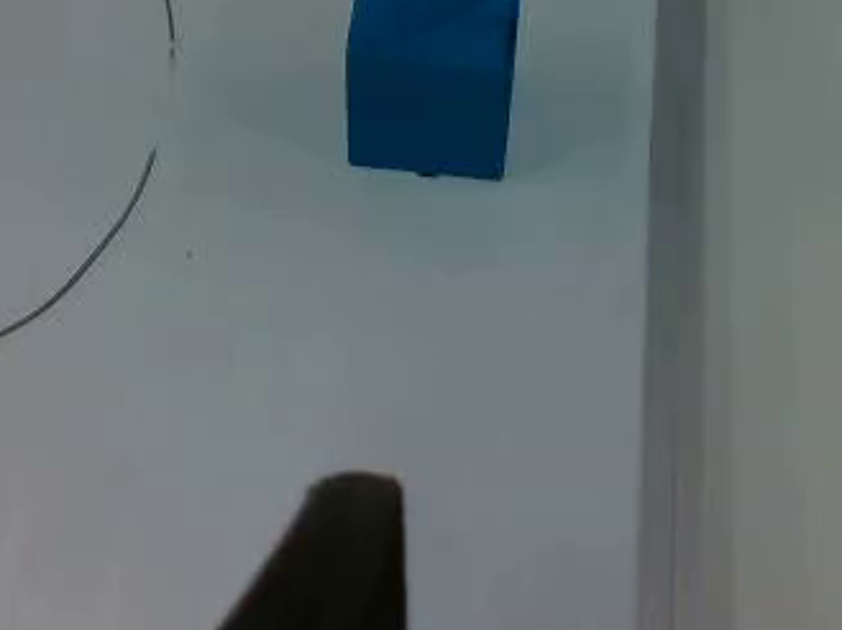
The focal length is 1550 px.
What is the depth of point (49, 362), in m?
0.434
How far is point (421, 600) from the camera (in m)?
0.391
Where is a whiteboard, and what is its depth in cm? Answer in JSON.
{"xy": [674, 277], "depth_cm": 45.9}
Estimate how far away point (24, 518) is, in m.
0.403
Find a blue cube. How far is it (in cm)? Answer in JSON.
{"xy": [436, 60], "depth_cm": 44.3}
